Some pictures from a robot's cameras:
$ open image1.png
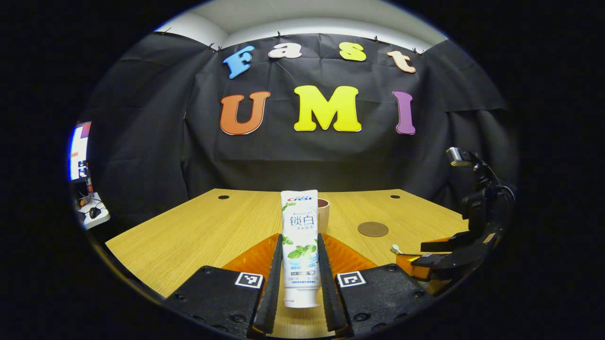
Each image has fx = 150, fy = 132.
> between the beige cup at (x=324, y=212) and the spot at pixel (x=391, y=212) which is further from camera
The spot at pixel (x=391, y=212)
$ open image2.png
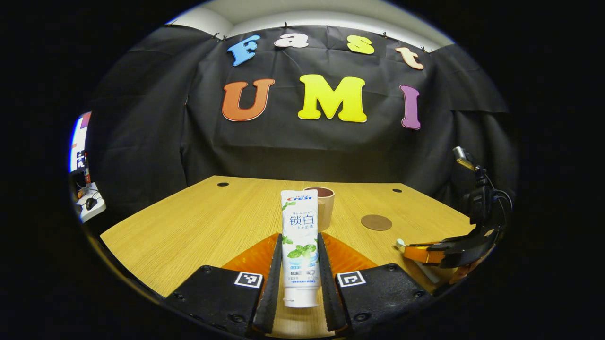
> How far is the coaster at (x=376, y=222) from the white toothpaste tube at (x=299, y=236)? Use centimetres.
About 32.2 cm
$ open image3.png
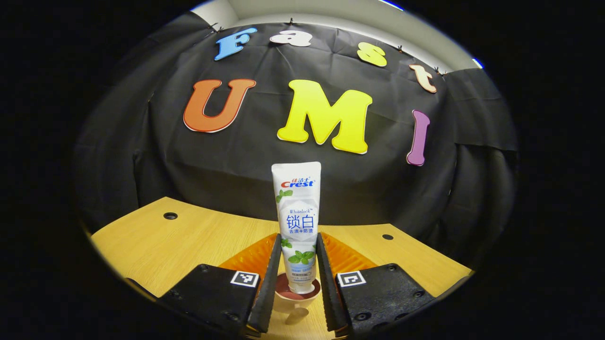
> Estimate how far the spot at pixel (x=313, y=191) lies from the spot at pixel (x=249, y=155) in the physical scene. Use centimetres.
About 41.5 cm
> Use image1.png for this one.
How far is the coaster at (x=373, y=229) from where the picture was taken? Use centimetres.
About 34.6 cm
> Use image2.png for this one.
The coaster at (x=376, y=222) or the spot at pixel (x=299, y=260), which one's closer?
The spot at pixel (x=299, y=260)
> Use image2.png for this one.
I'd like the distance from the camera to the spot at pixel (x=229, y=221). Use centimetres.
About 32.0 cm
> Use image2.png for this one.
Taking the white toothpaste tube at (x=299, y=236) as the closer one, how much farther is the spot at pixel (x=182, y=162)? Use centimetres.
About 52.9 cm
